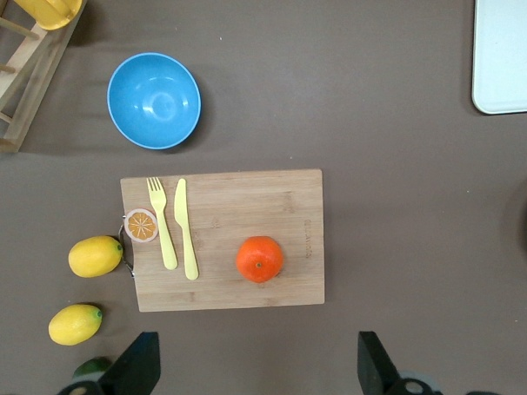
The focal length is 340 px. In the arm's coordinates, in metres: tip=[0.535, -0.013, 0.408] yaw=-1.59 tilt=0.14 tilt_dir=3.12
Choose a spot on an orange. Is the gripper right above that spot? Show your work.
Orange: pixel (259, 260)
Spot straight below the gripper: (274, 193)
Error right in the image: about -0.023 m
Error up in the image: about -0.092 m
Image right, in the arm's axes = (cos(yaw), sin(yaw)) = (cos(-1.59), sin(-1.59)) = (-0.019, -1.000)
Image up, in the arm's axes = (-sin(yaw), cos(yaw)) = (1.000, -0.019)
Move = error right * image right + error up * image up = -0.023 * (-0.019, -1.000) + (-0.092) * (1.000, -0.019) = (-0.092, 0.025) m
Goal = tip + move = (0.535, -0.013) + (-0.092, 0.025) = (0.443, 0.012) m
Distance to move = sqrt((-0.092)^2 + 0.025^2) = 0.095 m
Lined up (within 0.02 m)? 0.095 >= 0.02, so no
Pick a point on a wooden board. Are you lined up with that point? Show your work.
Wooden board: pixel (236, 206)
Spot straight below the gripper: (274, 193)
Error right in the image: about -0.062 m
Error up in the image: about -0.019 m
Image right, in the arm's axes = (cos(yaw), sin(yaw)) = (cos(-1.59), sin(-1.59)) = (-0.019, -1.000)
Image up, in the arm's axes = (-sin(yaw), cos(yaw)) = (1.000, -0.019)
Move = error right * image right + error up * image up = -0.062 * (-0.019, -1.000) + (-0.019) * (1.000, -0.019) = (-0.018, 0.062) m
Goal = tip + move = (0.535, -0.013) + (-0.018, 0.062) = (0.517, 0.049) m
Distance to move = sqrt((-0.018)^2 + 0.062^2) = 0.065 m
Lined up (within 0.02 m)? 0.065 >= 0.02, so no
